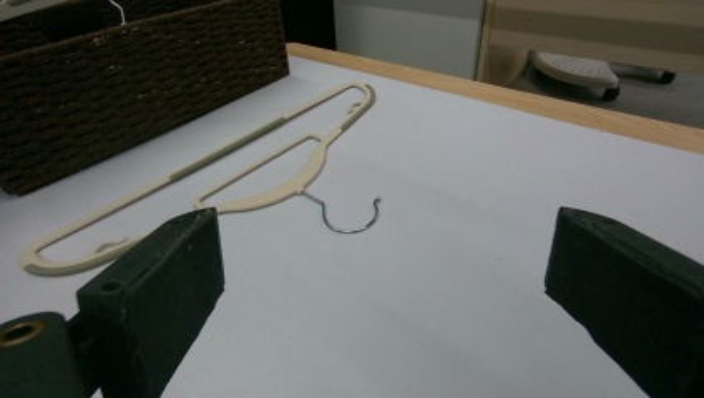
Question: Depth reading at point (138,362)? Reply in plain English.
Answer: 6.3 centimeters.

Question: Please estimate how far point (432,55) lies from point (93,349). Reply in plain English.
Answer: Around 165.0 centimeters.

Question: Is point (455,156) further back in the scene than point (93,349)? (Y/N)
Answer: Y

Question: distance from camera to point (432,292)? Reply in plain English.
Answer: About 24.3 centimeters.

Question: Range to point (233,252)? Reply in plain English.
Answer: Maybe 28.6 centimeters.

